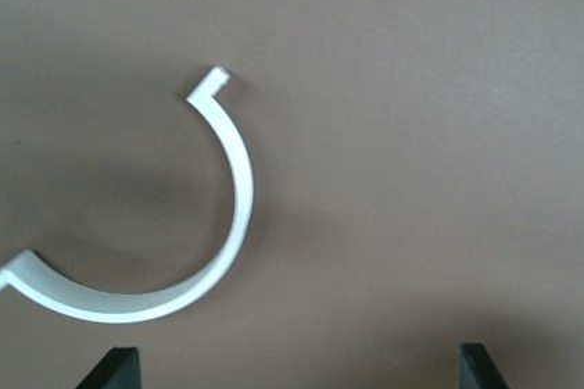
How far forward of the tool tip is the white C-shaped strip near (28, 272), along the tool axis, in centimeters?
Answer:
15.6 cm
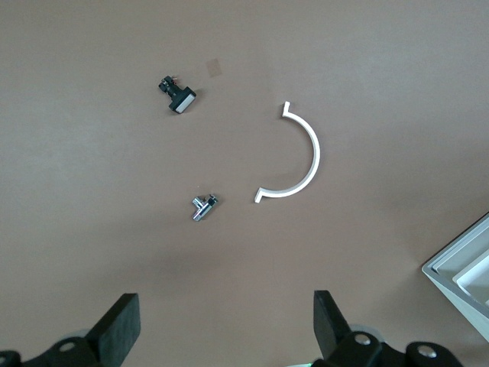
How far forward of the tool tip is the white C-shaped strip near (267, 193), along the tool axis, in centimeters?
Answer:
40.1 cm
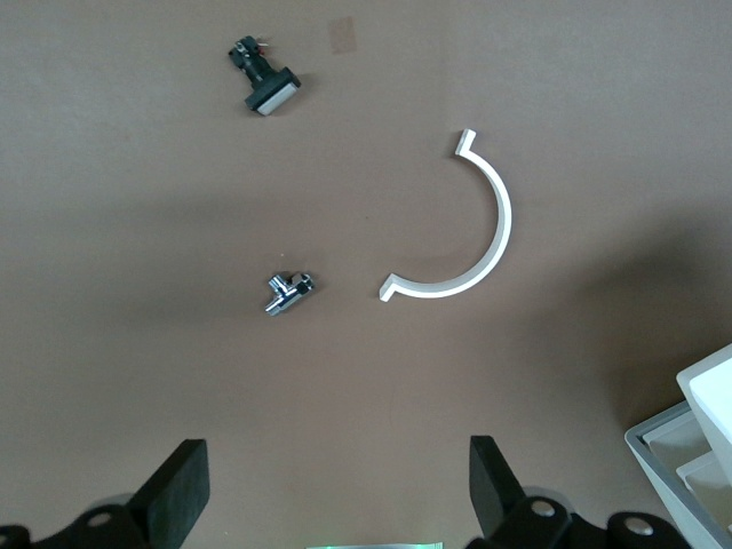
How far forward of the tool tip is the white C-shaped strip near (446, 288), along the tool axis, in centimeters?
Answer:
31.7 cm
